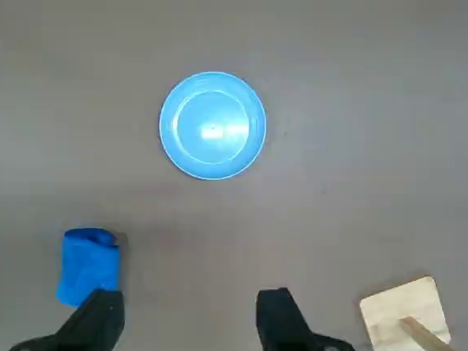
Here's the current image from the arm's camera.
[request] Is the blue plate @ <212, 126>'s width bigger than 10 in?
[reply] no
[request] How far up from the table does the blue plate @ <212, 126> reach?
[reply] around 0.7 in
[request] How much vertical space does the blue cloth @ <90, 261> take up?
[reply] around 1.6 in
